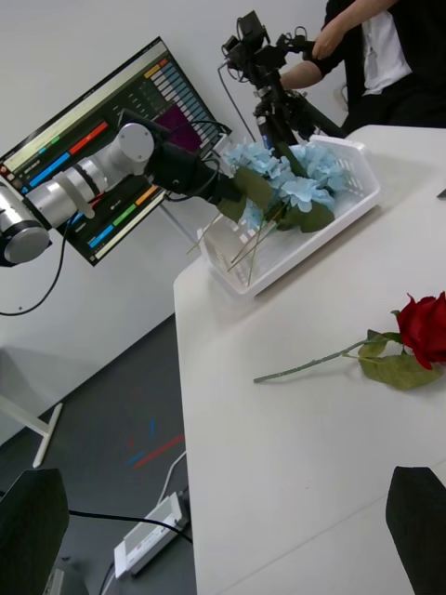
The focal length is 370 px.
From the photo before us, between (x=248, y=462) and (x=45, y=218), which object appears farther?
(x=45, y=218)

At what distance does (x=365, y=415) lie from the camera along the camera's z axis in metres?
0.420

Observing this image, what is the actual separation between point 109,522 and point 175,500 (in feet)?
1.676

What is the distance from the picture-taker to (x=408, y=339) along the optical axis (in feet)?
1.287

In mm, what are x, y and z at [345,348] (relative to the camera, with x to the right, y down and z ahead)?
(178, 69, 512)

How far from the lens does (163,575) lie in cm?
131.8

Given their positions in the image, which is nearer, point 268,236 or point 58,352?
point 268,236

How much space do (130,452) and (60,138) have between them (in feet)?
5.492

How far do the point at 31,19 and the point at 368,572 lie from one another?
254.1cm

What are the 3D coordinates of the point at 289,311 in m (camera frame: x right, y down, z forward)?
(0.127, 0.023, 0.652)

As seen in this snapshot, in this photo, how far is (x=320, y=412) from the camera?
1.521 feet

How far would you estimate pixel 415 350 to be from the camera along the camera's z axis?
15.02 inches

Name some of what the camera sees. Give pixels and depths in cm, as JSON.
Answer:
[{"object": "monitor", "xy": [90, 125], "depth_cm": 185.1}]

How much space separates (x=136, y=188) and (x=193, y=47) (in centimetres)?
91.1

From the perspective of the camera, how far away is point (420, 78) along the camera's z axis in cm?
134.1

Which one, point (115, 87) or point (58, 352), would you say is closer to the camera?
point (115, 87)

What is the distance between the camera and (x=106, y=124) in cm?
188.3

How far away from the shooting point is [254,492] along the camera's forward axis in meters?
0.445
